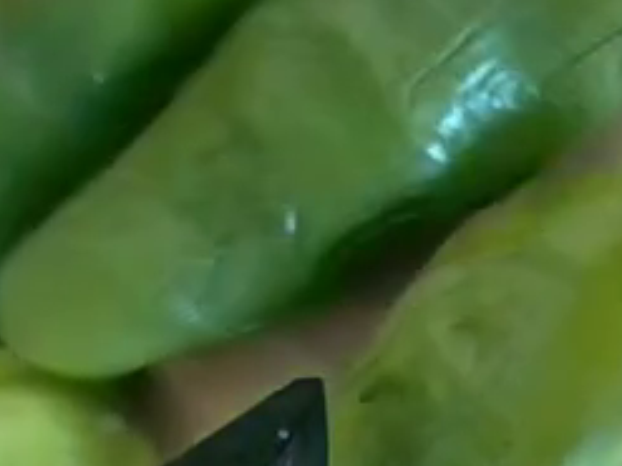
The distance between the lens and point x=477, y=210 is 12 cm.
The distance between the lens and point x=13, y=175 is 16 cm.
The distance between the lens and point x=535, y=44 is 11 cm.
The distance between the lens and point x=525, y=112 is 11 cm.
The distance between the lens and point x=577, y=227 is 10 cm.
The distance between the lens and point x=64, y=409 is 16 cm.
